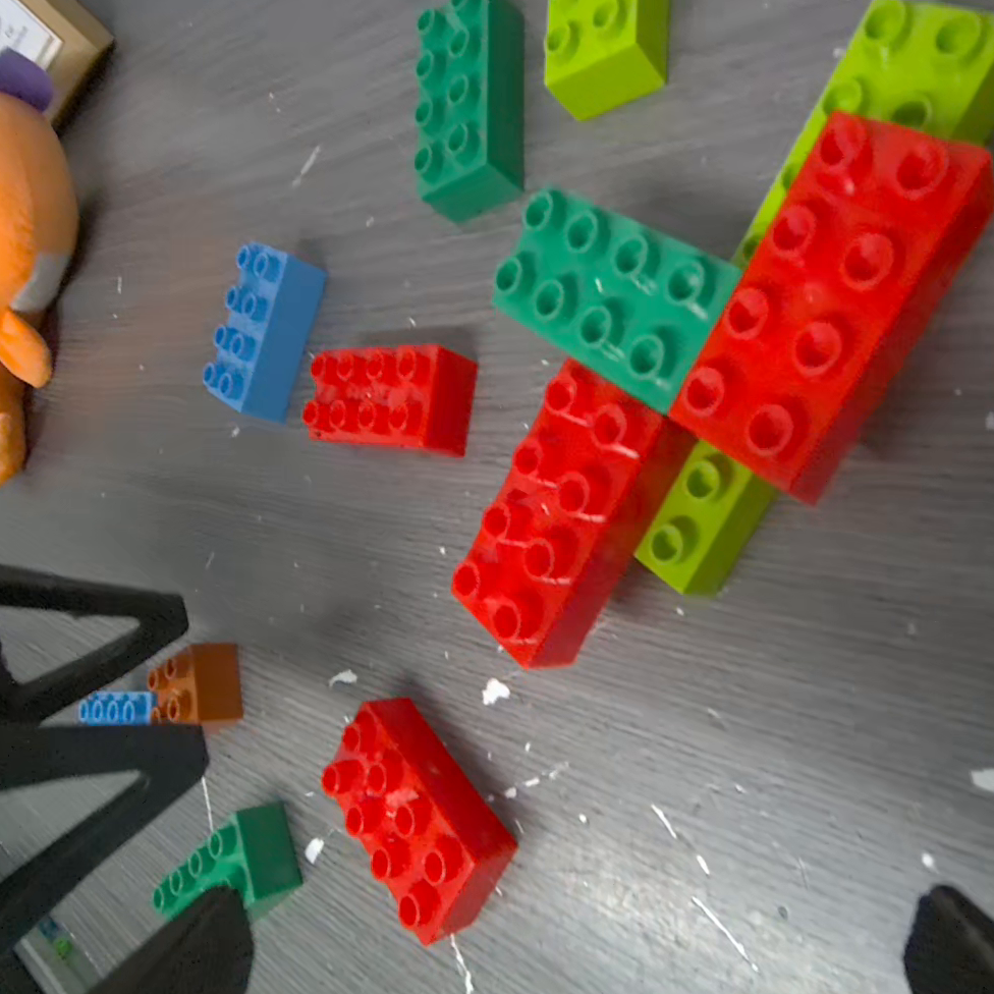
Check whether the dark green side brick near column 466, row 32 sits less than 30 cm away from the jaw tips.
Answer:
Yes
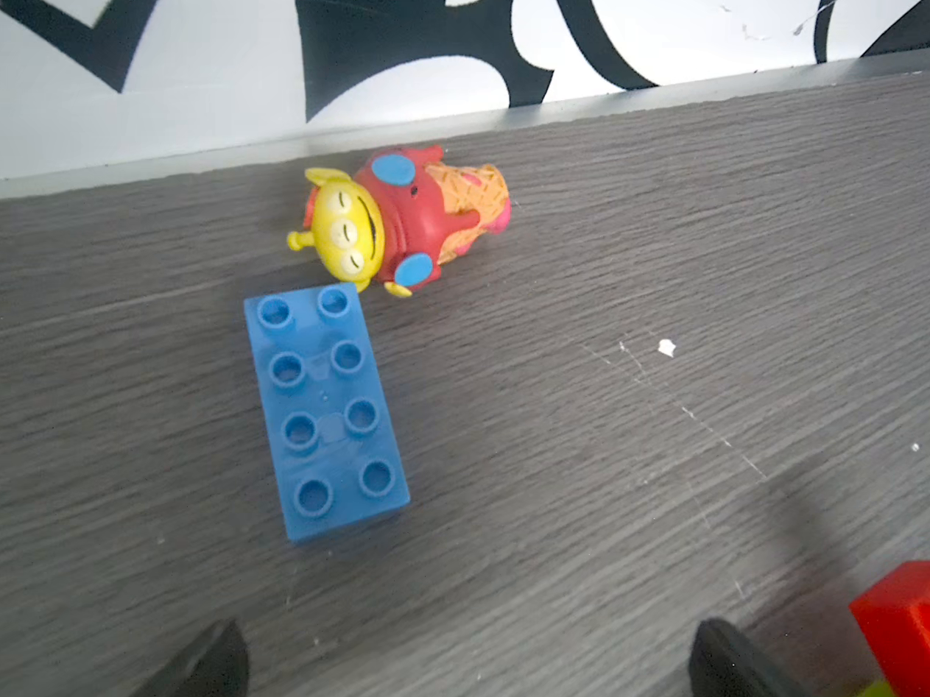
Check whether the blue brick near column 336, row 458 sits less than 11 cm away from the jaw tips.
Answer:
Yes
